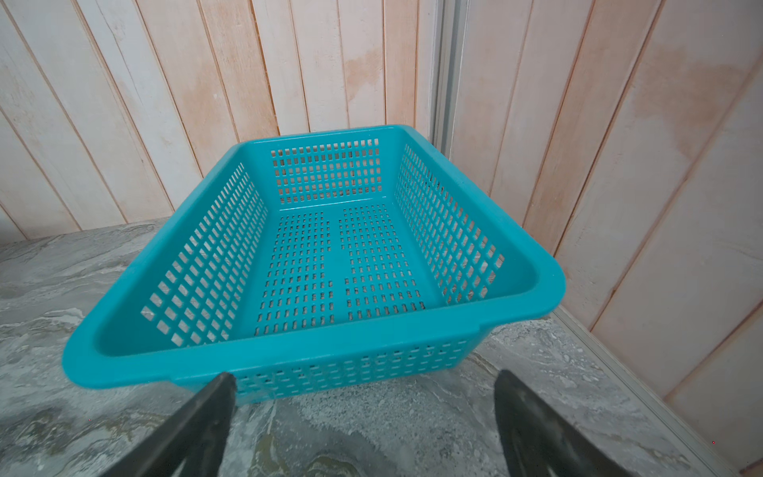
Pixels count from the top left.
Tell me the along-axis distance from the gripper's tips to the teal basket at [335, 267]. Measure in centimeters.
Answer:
roughly 20.3 cm
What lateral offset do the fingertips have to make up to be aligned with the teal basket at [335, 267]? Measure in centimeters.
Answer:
3.2 cm to the left
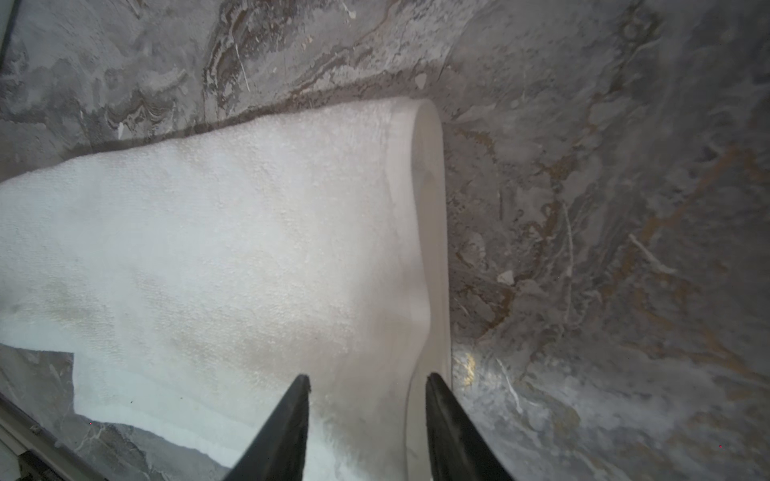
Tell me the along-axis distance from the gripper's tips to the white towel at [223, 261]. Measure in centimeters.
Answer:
roughly 6.7 cm
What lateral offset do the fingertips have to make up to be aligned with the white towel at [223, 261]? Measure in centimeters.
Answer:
7.9 cm to the left
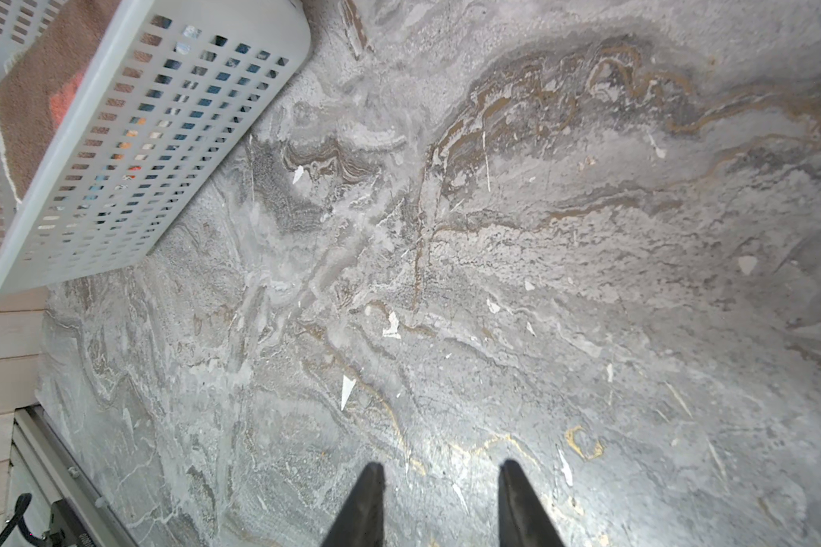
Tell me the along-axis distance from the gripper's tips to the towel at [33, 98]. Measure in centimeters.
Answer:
roughly 27.5 cm
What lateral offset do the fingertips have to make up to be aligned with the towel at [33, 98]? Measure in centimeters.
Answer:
31.9 cm to the left
